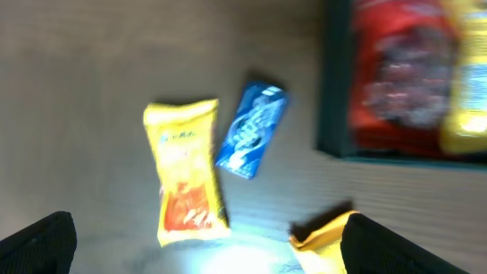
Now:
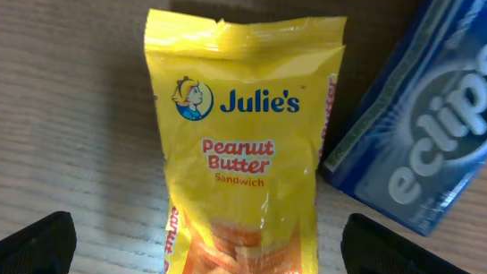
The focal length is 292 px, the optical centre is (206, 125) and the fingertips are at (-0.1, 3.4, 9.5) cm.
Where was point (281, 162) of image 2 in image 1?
[191, 157]
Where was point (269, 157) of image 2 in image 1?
[189, 153]
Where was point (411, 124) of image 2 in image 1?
[232, 138]
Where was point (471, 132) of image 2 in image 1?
[252, 139]
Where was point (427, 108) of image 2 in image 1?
[236, 132]
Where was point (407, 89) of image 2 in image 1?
[230, 126]
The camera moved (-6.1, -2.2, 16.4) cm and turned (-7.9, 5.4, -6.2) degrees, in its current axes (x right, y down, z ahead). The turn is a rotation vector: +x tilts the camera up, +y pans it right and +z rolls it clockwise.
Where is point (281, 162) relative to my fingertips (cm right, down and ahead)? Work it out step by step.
Same point in image 1: (191, 157)
Lens distortion: small
Without the rotation = (191, 157) rotated by (7.9, -5.4, 6.2) degrees = (162, 113)
Shift in x = 162 - 281 = -119 px
Pixels from centre = 162 - 206 = -44 px
Depth = (focal length * move right - pixels from centre * move ahead) / shift = (292 * (-6.1) - (-44) * 16.4) / (-119) = (-1781.2 - (-721.6)) / (-119) = -1059.6 / (-119) = 8.9 cm
Right of the camera = (x - centre x) * depth / focal length = (281 - 206) * 8.9 / 292 = 2.3 cm
Down from the camera = (y - centre y) * depth / focal length = (162 - 125) * 8.9 / 292 = 1.1 cm
From the fingertips = (right, down, depth) - fingertips = (2.3, 1.1, 8.9) - (-0.1, 3.4, 9.5) = (2.4, -2.3, -0.6) cm
If I closed now, would that point be between the fingertips? no
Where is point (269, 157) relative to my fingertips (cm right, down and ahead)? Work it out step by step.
Same point in image 1: (189, 153)
Lens distortion: small
Without the rotation = (189, 153) rotated by (7.9, -5.4, 6.2) degrees = (160, 109)
Shift in x = 160 - 269 = -109 px
Pixels from centre = 160 - 206 = -46 px
Depth = (focal length * move right - pixels from centre * move ahead) / shift = (292 * (-6.1) - (-46) * 16.4) / (-109) = (-1781.2 - (-754.4)) / (-109) = -1026.8 / (-109) = 9.4 cm
Right of the camera = (x - centre x) * depth / focal length = (269 - 206) * 9.4 / 292 = 2.0 cm
Down from the camera = (y - centre y) * depth / focal length = (157 - 125) * 9.4 / 292 = 1.0 cm
From the fingertips = (right, down, depth) - fingertips = (2.0, 1.0, 9.4) - (-0.1, 3.4, 9.5) = (2.1, -2.4, -0.1) cm
If I closed now, would that point be between the fingertips? no
